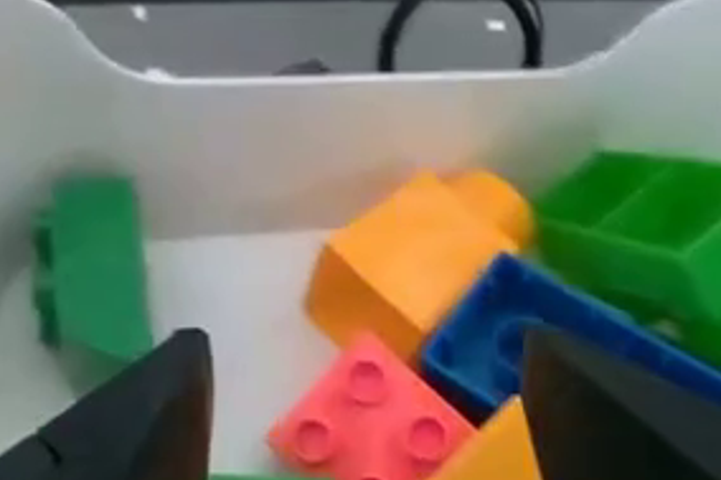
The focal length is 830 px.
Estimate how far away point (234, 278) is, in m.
0.22
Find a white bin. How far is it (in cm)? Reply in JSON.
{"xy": [260, 156], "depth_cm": 20.5}
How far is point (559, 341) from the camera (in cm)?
9.8
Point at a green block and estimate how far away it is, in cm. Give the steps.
Pixel: (90, 293)
Endpoints: (33, 287), (146, 278)
Apparent span = √((146 − 33)² + (287 − 278)²) = 113 px
True span ≈ 2.6 cm
Distance = focal length × true span ÷ apparent span = 830 × 2.6 ÷ 113 = 19.1 cm
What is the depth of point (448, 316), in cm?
18.1
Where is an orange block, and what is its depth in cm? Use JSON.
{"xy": [407, 257], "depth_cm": 19.0}
